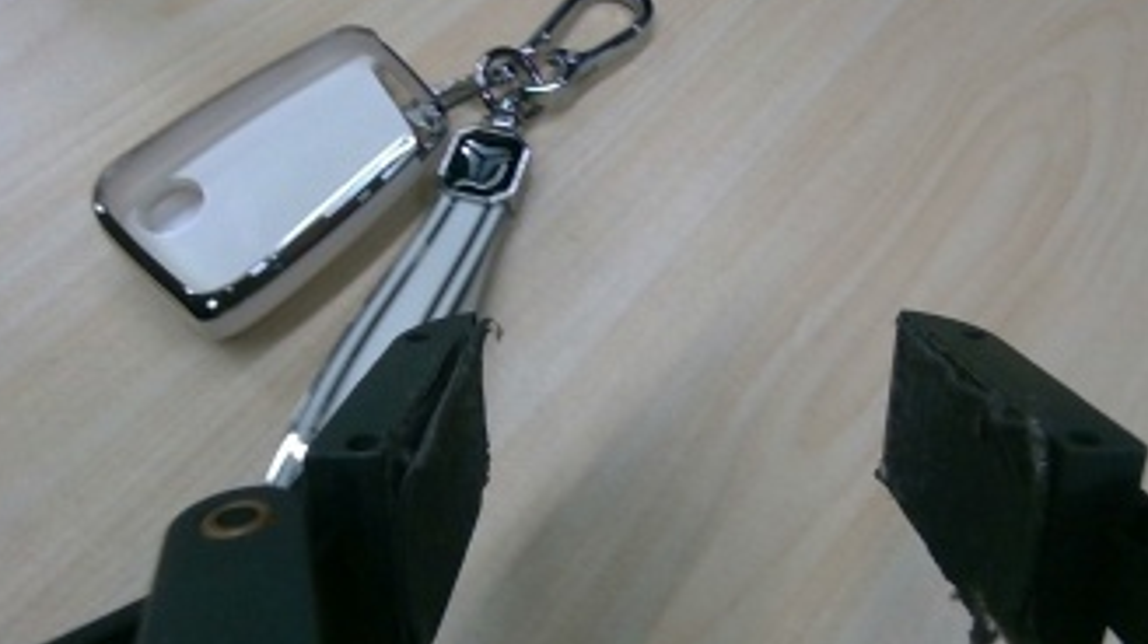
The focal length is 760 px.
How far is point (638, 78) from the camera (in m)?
0.181
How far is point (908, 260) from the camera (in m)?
0.163
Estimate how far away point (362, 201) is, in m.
0.149
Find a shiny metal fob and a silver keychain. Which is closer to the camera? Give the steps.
Shiny metal fob: at (236, 201), depth ≈ 14.5 cm
Silver keychain: at (530, 75), depth ≈ 17.3 cm
Comparison: 14.5 < 17.3
Closer: shiny metal fob
